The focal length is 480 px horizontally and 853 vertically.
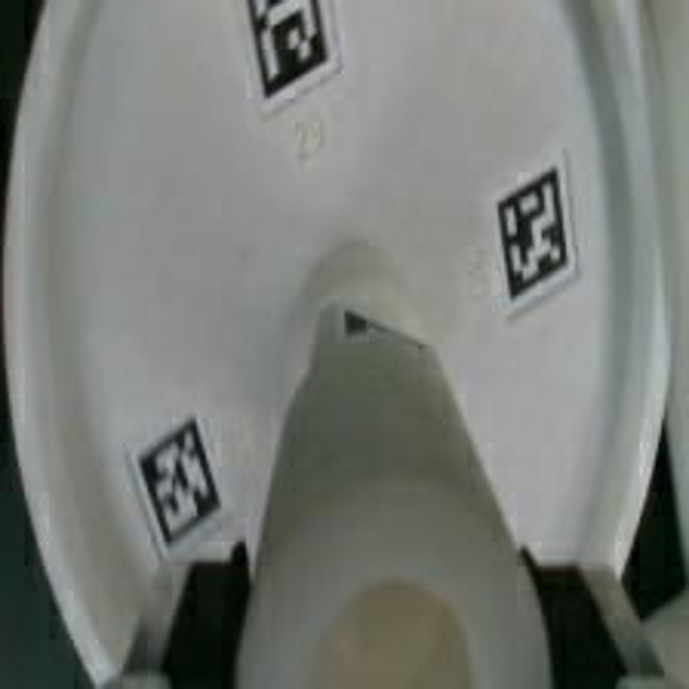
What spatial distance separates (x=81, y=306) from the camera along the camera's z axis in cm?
15.0

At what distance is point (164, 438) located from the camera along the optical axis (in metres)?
0.16

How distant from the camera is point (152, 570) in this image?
0.17 meters

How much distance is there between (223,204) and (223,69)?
0.02 meters

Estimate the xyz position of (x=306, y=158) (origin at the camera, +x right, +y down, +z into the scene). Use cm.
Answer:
(-1.3, -3.1, 14.8)

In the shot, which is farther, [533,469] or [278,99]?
[533,469]

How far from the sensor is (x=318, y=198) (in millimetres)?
151

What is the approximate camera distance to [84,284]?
14.9cm

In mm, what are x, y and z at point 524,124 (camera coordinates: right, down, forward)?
(55, -38, 153)

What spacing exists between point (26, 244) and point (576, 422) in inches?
6.95

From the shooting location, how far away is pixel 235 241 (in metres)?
0.15

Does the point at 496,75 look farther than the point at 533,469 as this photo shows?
No

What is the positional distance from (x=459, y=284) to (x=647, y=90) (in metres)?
0.06

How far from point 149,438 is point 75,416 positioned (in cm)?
2.2

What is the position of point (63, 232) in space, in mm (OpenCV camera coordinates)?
(-86, -18, 146)

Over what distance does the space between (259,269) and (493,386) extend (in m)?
0.08

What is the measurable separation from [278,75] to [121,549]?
0.333 feet

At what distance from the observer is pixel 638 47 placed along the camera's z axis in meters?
0.14

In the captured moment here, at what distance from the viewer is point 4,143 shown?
14.1 cm

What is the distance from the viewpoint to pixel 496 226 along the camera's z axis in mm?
158
